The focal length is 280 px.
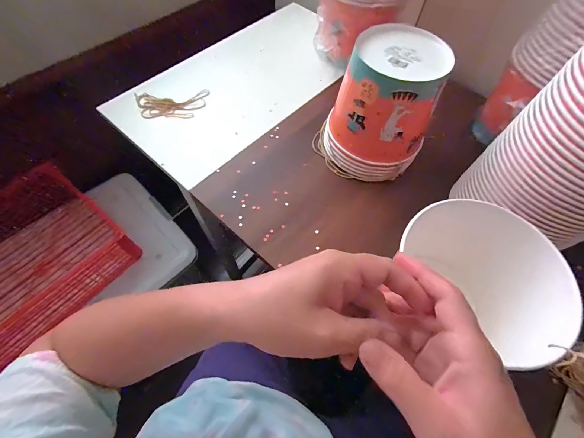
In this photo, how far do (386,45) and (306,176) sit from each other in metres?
0.218

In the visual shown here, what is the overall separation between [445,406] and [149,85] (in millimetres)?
691

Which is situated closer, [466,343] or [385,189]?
[466,343]

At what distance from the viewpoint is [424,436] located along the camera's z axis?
151 mm

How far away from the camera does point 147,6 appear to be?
0.794 m

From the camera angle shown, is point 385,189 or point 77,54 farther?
point 77,54

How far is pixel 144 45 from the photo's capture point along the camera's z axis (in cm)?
85.3

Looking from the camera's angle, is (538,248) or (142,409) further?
(142,409)

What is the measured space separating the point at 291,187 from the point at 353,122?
0.462 ft

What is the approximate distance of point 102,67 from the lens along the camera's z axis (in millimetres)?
767

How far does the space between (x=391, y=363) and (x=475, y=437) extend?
50 mm

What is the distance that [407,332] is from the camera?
214mm

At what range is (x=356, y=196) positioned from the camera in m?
0.478

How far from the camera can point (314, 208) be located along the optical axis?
0.463 meters

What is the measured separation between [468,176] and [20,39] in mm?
840

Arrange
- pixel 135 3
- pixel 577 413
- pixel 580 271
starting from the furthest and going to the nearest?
1. pixel 135 3
2. pixel 580 271
3. pixel 577 413

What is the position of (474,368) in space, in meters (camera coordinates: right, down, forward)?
(0.100, 0.082, 0.155)

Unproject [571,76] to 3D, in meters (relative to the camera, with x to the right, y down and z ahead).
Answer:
(0.290, -0.148, 0.293)

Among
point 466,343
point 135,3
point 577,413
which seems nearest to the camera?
point 466,343

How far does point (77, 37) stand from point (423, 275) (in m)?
0.885

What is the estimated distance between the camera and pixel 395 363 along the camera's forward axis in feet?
0.544

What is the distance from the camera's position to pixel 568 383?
0.342 metres

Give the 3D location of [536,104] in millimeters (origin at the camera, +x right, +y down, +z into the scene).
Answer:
(288, -135, 332)
